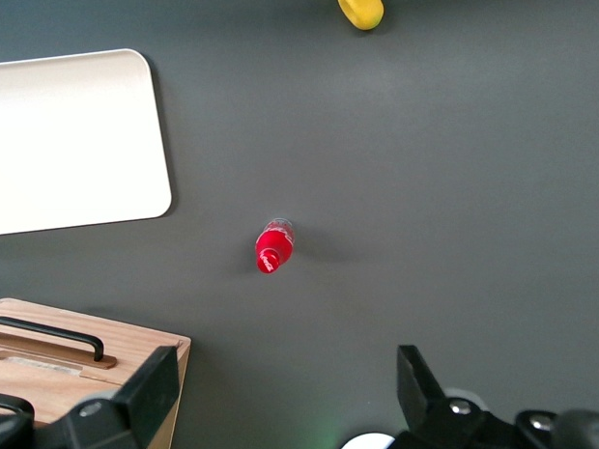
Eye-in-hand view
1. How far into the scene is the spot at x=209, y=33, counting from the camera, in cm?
It's about 57.6 cm away.
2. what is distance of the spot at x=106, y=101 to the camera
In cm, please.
Around 59.1 cm.
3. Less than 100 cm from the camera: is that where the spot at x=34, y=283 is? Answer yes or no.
yes
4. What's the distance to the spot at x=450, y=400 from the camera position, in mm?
Somewhere near 95 mm.
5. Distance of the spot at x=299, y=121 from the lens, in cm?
Around 59.8 cm.
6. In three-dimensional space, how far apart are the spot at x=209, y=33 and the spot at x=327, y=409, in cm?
About 67.6 cm apart.
